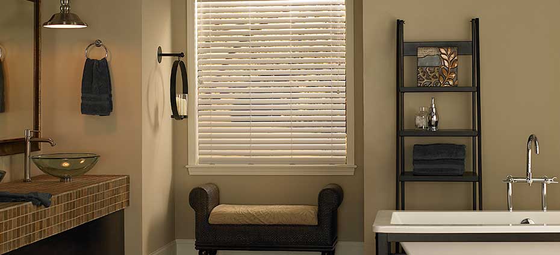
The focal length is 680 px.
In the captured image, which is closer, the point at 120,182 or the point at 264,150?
the point at 120,182

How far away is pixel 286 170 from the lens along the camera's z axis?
526 cm

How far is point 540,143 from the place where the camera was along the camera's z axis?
4363mm

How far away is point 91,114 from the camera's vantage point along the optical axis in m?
4.50

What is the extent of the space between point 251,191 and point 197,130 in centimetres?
64

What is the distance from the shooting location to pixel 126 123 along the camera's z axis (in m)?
4.61

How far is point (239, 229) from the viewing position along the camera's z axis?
477 cm

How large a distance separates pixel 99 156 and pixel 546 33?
2931 millimetres

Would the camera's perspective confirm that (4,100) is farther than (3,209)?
Yes

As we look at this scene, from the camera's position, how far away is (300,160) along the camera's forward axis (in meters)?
5.28

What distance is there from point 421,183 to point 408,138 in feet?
1.00

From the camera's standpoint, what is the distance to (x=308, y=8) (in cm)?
525

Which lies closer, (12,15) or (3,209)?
(3,209)

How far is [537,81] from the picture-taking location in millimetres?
4344

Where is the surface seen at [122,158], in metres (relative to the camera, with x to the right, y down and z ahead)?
(-1.07, 0.21, 4.63)

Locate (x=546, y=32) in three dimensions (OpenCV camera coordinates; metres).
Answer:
(1.69, -0.60, 4.34)

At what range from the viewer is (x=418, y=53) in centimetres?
434

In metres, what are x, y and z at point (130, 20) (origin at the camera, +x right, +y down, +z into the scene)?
(-1.00, -0.72, 4.59)

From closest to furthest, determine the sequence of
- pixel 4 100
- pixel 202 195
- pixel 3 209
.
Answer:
pixel 3 209 < pixel 4 100 < pixel 202 195

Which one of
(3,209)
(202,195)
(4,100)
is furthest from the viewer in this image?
(202,195)

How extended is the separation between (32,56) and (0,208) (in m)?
1.50

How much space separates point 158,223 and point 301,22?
6.14ft

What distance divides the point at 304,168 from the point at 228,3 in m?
1.41
